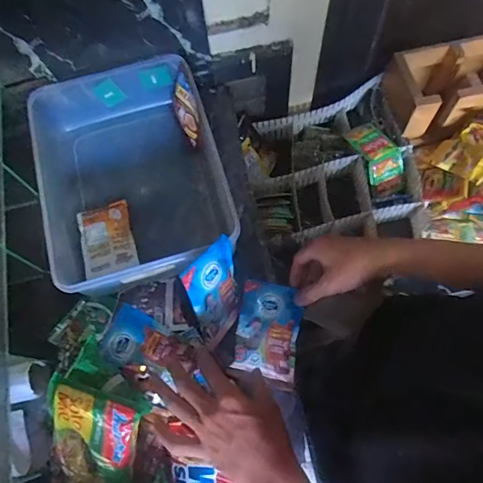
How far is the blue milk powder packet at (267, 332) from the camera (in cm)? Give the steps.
Opposite edges: (277, 284), (264, 376)
Actual size ≈ 12.6 cm
Size in pixels = √((277 - 264)² + (376 - 284)²) = 93 px
Focal length ≈ 420 px
Depth = focal length · actual size / size in pixels = 420 · 12.6 / 93 = 56.9 cm
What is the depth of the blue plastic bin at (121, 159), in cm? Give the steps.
Opposite edges: (100, 72), (153, 278)
Actual size ≈ 32.7 cm
Size in pixels = √((153 - 100)² + (278 - 72)²) = 213 px
Depth = focal length · actual size / size in pixels = 420 · 32.7 / 213 = 64.5 cm
